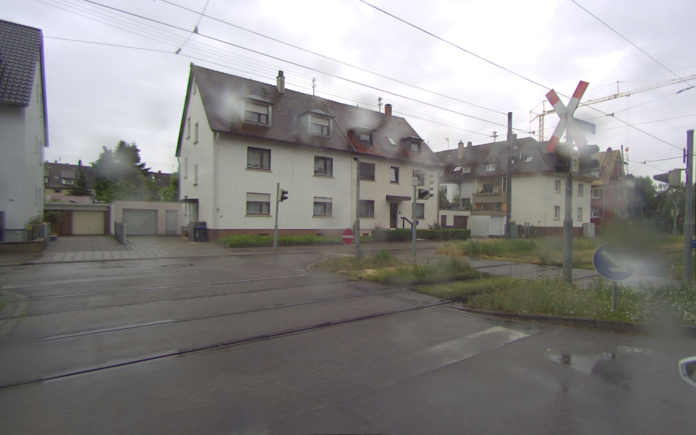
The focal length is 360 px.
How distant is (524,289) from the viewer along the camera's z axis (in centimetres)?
603

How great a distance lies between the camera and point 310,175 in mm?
24867

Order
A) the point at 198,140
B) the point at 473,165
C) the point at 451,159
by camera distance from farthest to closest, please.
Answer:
the point at 451,159, the point at 473,165, the point at 198,140

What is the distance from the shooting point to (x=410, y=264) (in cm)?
1122

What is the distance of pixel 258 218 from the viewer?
22.6 meters

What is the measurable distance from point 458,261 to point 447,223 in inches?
868

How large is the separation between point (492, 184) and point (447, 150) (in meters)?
11.6

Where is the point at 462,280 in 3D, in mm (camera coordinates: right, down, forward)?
(2600, 1340, 8289)

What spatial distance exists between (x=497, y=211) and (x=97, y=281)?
35414mm

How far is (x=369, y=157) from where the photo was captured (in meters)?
27.9

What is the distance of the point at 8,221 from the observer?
52.0ft

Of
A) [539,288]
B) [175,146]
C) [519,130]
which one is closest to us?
[539,288]

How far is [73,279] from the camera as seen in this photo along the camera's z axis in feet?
26.2

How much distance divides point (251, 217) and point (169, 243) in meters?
5.79

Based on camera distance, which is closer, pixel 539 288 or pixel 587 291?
pixel 539 288

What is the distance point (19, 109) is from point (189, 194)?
1023 cm

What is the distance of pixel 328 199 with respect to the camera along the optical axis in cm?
2615

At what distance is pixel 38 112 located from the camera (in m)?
22.3

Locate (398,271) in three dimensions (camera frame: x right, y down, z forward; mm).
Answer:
(1189, 1238, 8945)

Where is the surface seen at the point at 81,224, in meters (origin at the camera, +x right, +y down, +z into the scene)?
(-23.31, 0.38, 30.91)

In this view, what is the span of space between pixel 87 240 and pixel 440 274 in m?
17.7

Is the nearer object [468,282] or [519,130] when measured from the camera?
[519,130]

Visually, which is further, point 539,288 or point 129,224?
point 129,224
